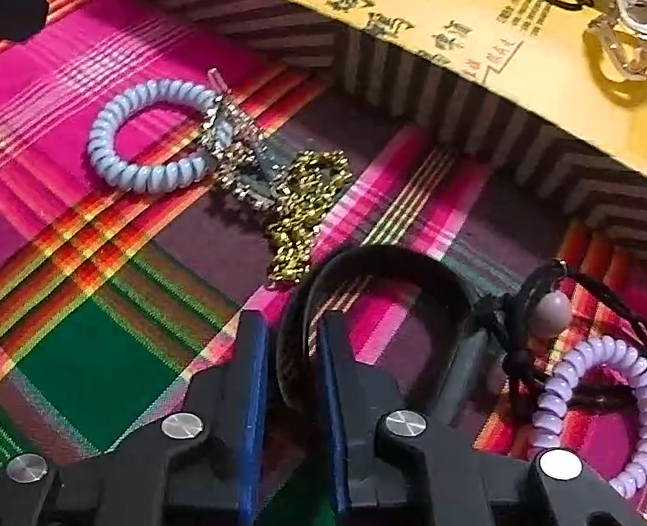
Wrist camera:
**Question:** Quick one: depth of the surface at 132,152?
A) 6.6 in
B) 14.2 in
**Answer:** A

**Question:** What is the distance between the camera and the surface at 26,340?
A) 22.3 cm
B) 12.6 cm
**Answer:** B

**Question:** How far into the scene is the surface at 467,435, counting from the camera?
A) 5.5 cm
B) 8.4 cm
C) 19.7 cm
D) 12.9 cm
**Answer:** D

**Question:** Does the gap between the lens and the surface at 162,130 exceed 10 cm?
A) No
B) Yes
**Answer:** B

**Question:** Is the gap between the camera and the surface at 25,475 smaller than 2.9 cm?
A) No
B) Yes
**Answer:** A

